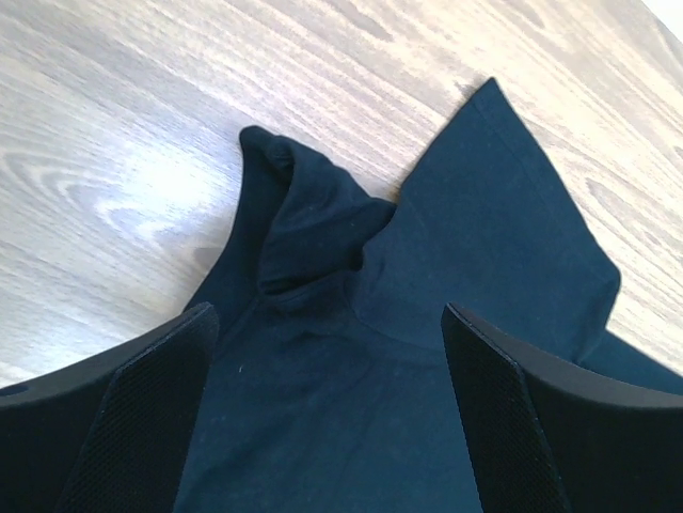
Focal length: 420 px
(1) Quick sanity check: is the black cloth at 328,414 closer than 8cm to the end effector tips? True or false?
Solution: false
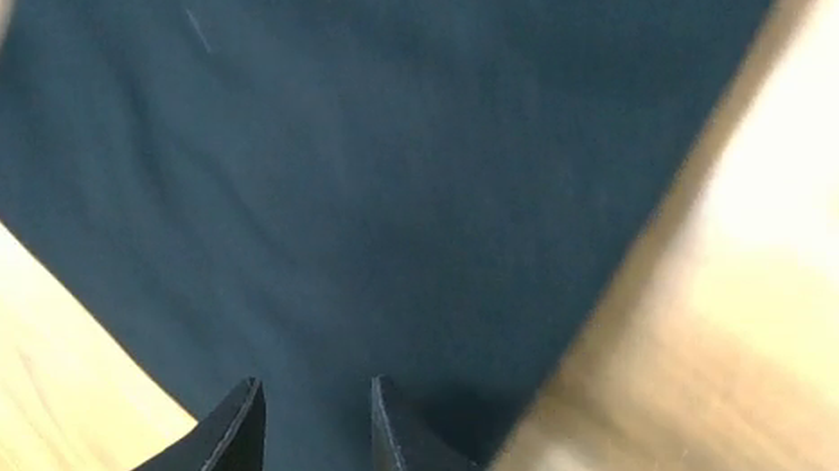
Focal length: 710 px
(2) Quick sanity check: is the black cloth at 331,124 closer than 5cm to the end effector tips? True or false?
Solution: false
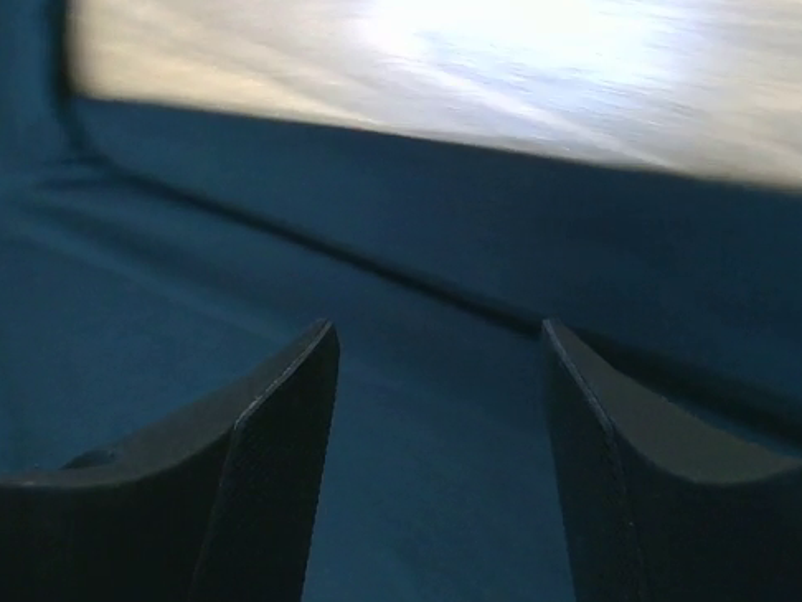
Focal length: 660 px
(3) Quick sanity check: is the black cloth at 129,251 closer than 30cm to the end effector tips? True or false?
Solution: true
